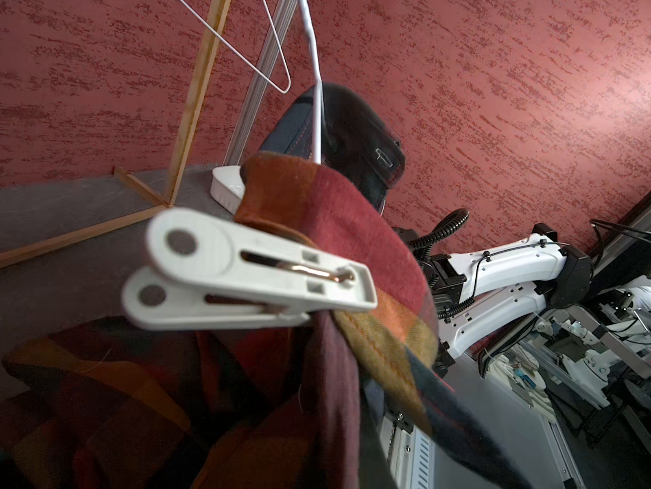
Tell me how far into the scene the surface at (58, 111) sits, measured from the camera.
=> approx. 497 millimetres
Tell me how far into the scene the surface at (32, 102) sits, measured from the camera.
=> approx. 463 millimetres
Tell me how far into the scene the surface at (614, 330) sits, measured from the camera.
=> approx. 653 millimetres
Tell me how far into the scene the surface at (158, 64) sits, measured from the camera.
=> approx. 583 millimetres
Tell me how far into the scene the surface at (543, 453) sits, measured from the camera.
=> approx. 671 millimetres
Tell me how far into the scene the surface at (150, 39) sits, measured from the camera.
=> approx. 544 millimetres
